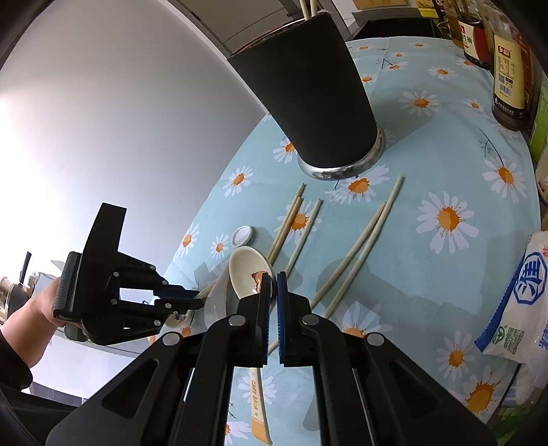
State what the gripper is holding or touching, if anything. The gripper's fingertips are at a white spoon with a brown and orange design in its bowl.
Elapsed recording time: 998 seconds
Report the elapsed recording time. 998 seconds
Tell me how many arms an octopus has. An octopus has eight arms.
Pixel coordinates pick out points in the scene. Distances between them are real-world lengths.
If I drew a straight line from point <427, 362> to point <254, 234>, how long would it be? 9.0 inches
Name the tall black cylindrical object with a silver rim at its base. A utensil holder
Can you tell me whether point <386, 254> or point <154, 317> is closer to the camera? point <386, 254>
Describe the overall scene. A table covered with a light blue daisy-print cloth holds several wooden sticks, white spoons and a tall black container. Bottles and a printed plastic packet sit along the right side. A black gripper reaches in from the bottom, and a person's hand is visible at the left edge.
the tall black utensil holder @ <319, 103> further than 10 inches from cam
Yes or no? no
How much distance separates the camera from the spot @ <245, 271>? 5.7 inches
